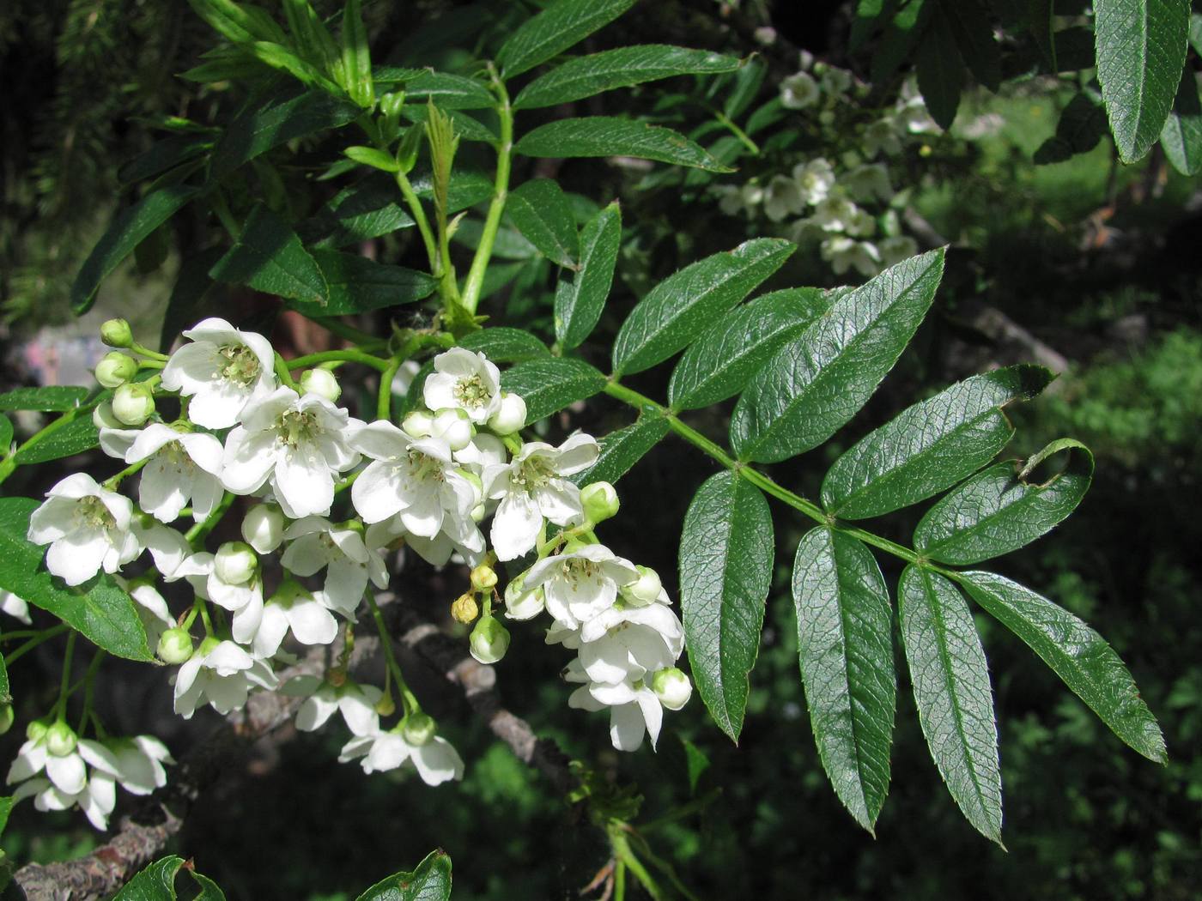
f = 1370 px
what length is the green leaflet at pixel x=847, y=666
Options: 1.4 inches | 0.9 inches
-> 1.4 inches
Is the white flower at pixel x=290, y=450's width under 1.2 inches?
Options: Yes | No
-> Yes
Across, is the green leaflet at pixel x=847, y=666 bigger than 1 inch?
Options: No | Yes
-> No
What's the depth to the white flower at pixel x=290, y=450?
Options: 2.6 inches | 6.5 inches | 4.1 inches
-> 6.5 inches
